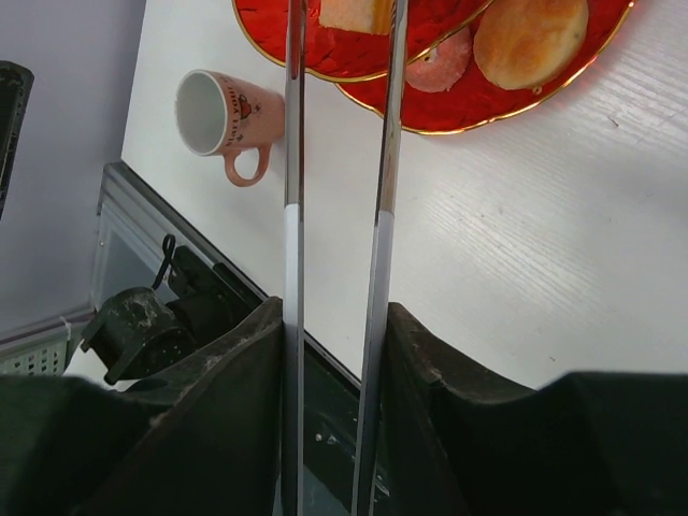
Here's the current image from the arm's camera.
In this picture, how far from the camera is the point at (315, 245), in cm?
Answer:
42.4
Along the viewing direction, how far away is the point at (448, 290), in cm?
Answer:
35.2
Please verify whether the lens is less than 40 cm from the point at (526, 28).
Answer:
yes
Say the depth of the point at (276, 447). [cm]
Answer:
11.9
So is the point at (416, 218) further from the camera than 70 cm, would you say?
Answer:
no
